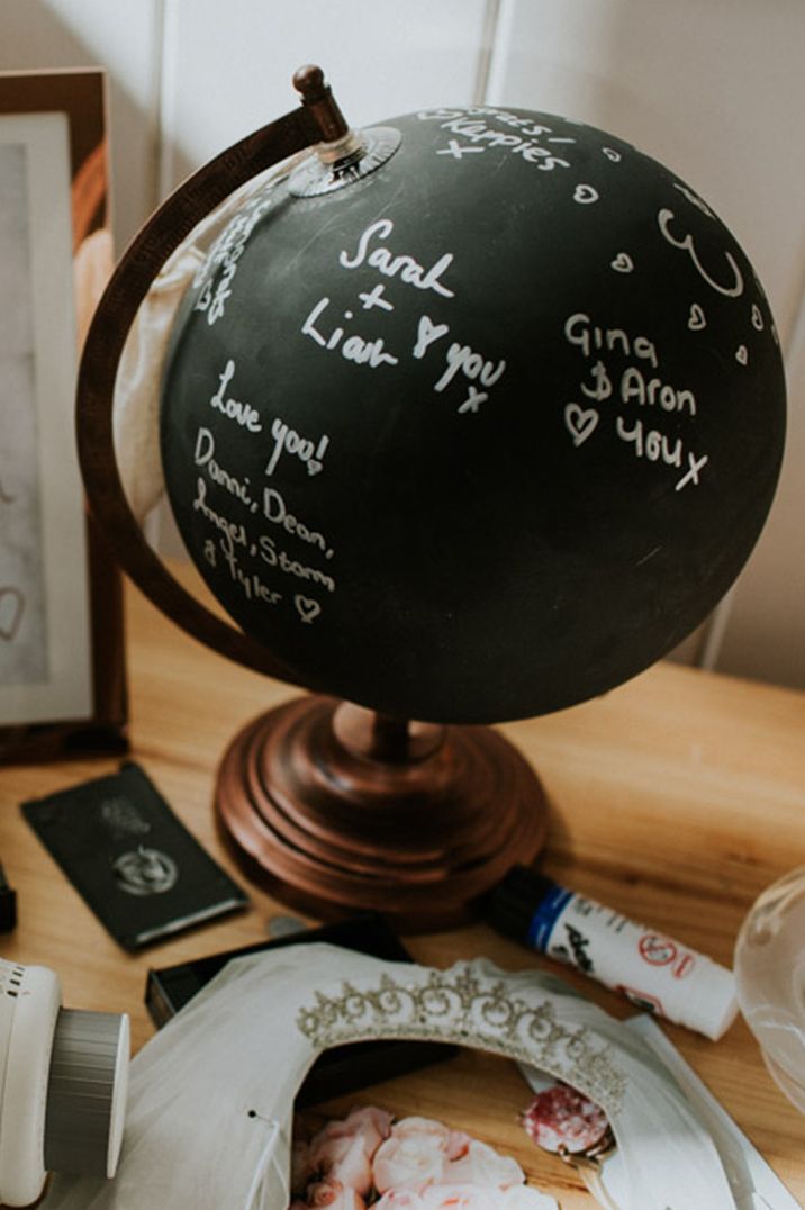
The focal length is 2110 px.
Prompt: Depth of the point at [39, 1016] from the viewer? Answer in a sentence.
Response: Relative to the camera, the point at [39, 1016] sits at a depth of 26.0 inches.

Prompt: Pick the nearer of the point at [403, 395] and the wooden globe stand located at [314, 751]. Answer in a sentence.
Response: From the camera's viewpoint, the closer of the point at [403, 395] and the wooden globe stand located at [314, 751] is the point at [403, 395].

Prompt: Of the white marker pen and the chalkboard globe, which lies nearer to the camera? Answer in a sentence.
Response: Of the white marker pen and the chalkboard globe, the shallower in depth is the chalkboard globe.

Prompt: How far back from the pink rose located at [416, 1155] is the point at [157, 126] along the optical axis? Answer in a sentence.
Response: Subtracting the depth of the pink rose located at [416, 1155] from that of the point at [157, 126] gives 8.7 inches.

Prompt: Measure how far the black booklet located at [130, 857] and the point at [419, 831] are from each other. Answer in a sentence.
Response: The vector from the black booklet located at [130, 857] to the point at [419, 831] has a length of 4.5 inches.

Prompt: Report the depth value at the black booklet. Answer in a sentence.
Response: Along the camera's viewing axis, the black booklet is 32.2 inches out.

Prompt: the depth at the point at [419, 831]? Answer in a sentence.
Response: The camera is separated from the point at [419, 831] by 32.7 inches.

